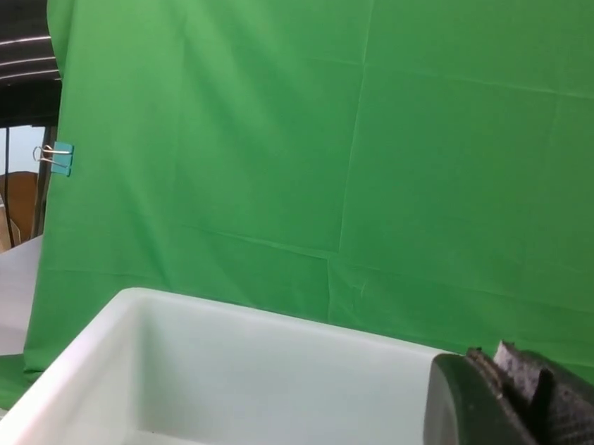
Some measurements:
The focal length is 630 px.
Estimate depth: the spot at x=245, y=163. Use inches. Leave out the unit.
Answer:
24.2
Calculate the distance from the spot at x=84, y=179 to the spot at x=245, y=163. Use inches. Leave out the unit.
Answer:
6.4
Could you estimate how far the spot at x=430, y=165 is from the camera in inches? Leave out the unit.
Answer:
24.2
What is the distance between the camera and the spot at x=534, y=299 in inches? Leave out the unit.
Answer:
25.0
the depth at the spot at x=341, y=80 in inches? Leave out the unit.
Answer:
23.7
How far does the camera sit from the spot at x=84, y=179 in inches? Leave out the unit.
Answer:
24.3
Distance of the spot at x=258, y=66 from the lens in inches? Leave out the unit.
Answer:
23.6
